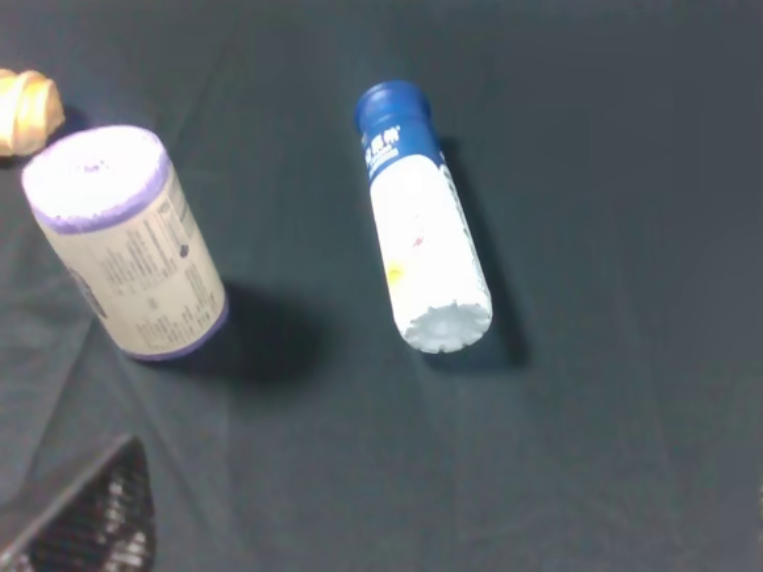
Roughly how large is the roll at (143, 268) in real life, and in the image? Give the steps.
Physical size ≈ 12.7 cm
Opposite edges: (76, 134), (186, 354)
Size in the image = sqrt((186 - 76)^2 + (354 - 134)^2) = 246 px
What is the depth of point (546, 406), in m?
0.399
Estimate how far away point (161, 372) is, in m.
0.426
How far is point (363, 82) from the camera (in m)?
0.591
